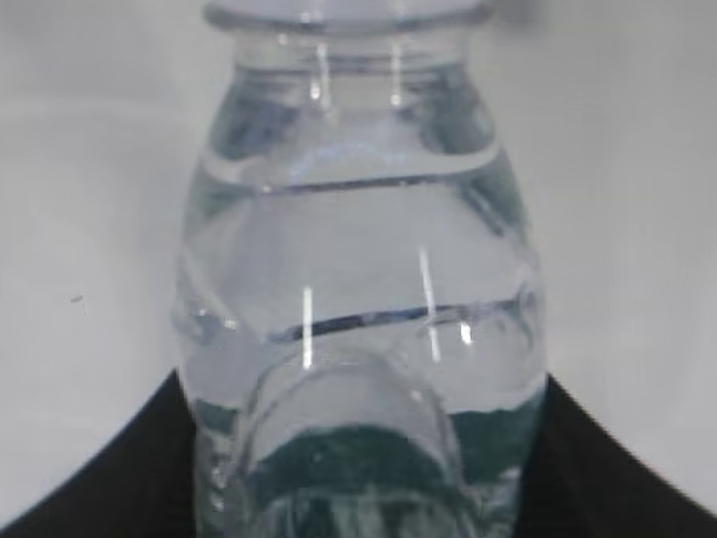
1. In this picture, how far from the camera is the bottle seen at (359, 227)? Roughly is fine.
Looks like 8 inches.
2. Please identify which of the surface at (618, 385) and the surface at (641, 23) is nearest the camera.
Closer: the surface at (641, 23)
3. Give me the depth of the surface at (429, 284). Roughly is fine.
8 inches or so.
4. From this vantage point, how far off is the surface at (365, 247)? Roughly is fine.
I'd say 8 inches.
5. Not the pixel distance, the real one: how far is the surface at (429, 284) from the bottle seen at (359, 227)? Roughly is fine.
They're about 1 inch apart.
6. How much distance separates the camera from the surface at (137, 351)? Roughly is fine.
8 inches or so.
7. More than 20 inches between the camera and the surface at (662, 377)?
no
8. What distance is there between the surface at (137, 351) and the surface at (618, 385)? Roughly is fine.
Around 5 inches.
